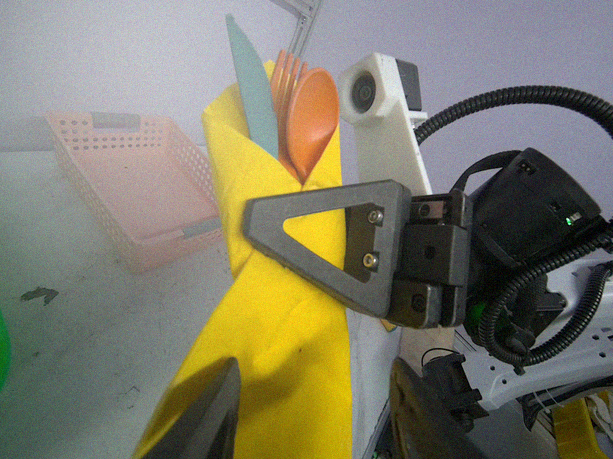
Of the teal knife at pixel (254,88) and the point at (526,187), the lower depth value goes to the teal knife at pixel (254,88).
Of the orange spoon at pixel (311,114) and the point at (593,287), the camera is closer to the orange spoon at pixel (311,114).
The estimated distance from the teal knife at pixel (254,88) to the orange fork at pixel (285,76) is 2 cm.
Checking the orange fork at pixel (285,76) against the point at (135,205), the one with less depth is the orange fork at pixel (285,76).
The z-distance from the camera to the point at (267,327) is 10 cm.
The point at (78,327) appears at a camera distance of 34 cm.
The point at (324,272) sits 11 cm from the camera.
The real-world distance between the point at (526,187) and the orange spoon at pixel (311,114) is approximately 14 cm.
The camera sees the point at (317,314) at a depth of 12 cm.
